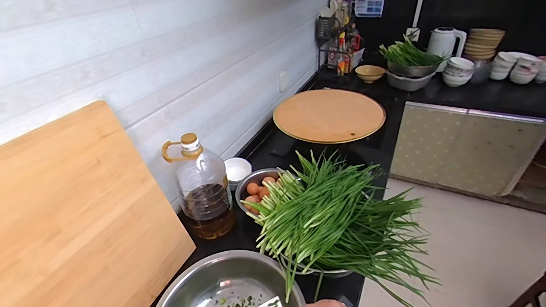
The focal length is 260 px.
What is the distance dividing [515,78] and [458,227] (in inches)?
36.41

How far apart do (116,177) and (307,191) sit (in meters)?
0.48

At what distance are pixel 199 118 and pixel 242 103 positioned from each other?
275 millimetres

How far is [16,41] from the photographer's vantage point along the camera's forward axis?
428 mm

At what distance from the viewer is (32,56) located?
1.479 feet

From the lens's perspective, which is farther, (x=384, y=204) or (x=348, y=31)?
(x=348, y=31)

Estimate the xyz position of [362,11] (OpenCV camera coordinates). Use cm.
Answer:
(62.8, -100.0, 184.1)

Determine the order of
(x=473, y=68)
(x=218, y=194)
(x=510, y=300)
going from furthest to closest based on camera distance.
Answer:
(x=473, y=68) → (x=510, y=300) → (x=218, y=194)

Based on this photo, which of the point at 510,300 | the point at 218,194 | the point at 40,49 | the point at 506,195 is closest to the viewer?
the point at 40,49

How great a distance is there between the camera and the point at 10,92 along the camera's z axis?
44.0 centimetres

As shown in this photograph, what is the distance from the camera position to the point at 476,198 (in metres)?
1.84

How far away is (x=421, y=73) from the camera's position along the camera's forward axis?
1.51 meters

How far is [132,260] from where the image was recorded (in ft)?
2.10

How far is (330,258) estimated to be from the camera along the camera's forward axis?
62.7 centimetres

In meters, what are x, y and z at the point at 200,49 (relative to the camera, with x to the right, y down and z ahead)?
(-0.226, -0.323, 0.811)

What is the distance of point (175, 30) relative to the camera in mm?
712

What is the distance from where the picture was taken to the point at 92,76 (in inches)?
21.62

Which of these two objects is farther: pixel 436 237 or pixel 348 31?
pixel 348 31

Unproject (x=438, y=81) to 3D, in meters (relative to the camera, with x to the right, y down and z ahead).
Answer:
(1.005, -0.437, 1.584)

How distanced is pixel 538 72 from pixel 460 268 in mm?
1186

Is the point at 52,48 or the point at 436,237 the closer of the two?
the point at 52,48

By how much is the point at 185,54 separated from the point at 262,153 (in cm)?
59.2

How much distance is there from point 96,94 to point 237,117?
0.58 metres
